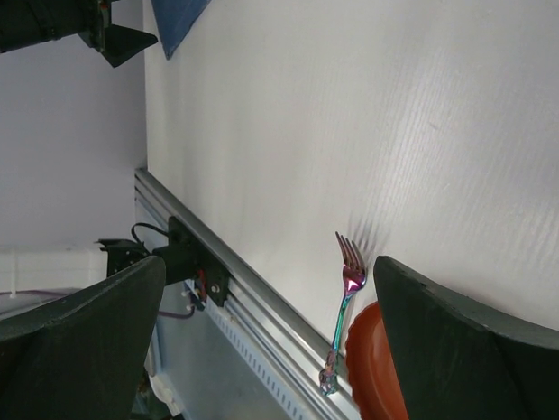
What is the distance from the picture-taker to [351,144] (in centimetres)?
29.6

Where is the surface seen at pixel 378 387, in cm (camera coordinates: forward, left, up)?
(32.1, -9.0, -16.3)

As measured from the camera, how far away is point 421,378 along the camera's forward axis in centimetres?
10.3

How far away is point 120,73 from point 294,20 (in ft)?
1.618

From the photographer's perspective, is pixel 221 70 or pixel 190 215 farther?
pixel 190 215

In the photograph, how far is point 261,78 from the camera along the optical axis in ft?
1.221

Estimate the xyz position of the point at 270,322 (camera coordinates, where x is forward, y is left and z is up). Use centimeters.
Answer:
(44.7, 1.2, -14.2)

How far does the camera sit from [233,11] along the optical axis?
388 mm

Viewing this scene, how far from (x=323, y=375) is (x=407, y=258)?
186 millimetres

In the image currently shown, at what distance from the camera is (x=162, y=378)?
2.960 feet

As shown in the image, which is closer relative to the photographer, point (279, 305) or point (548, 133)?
point (548, 133)

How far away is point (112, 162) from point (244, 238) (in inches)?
17.52

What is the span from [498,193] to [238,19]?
0.316 meters

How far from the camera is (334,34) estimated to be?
0.941 ft

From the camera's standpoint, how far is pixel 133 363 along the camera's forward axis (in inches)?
4.52

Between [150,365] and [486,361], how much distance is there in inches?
38.11

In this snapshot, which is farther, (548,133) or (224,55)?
(224,55)

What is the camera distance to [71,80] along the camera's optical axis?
637 millimetres

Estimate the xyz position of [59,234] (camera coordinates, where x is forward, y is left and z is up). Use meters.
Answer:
(0.748, 0.471, -0.052)

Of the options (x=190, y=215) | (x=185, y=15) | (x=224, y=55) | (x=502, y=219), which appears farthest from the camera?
(x=190, y=215)

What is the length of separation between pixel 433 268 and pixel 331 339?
155mm

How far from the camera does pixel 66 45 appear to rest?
608 millimetres

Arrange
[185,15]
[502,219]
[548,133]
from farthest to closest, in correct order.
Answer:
[185,15] > [502,219] > [548,133]
